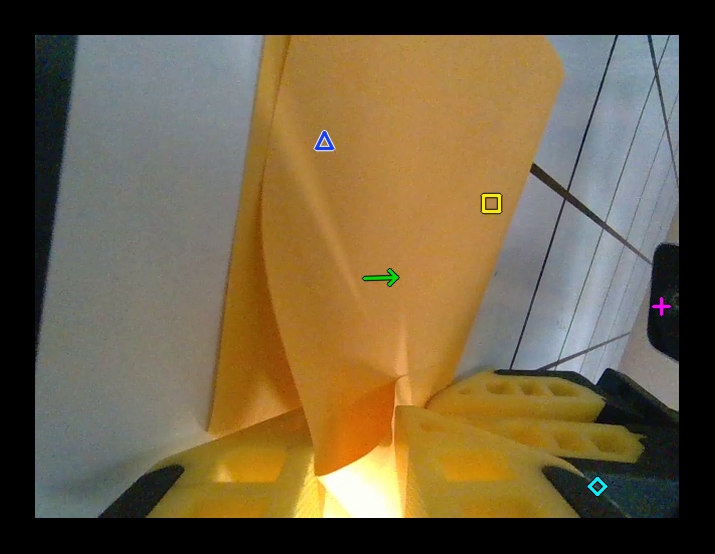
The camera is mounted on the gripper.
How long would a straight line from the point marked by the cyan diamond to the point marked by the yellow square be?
8.8 cm

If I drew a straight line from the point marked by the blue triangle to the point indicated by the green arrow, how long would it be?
4.4 cm

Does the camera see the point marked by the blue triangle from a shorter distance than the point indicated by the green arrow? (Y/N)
Y

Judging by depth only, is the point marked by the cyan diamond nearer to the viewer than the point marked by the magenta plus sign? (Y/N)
Y

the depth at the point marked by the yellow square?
13.5 cm

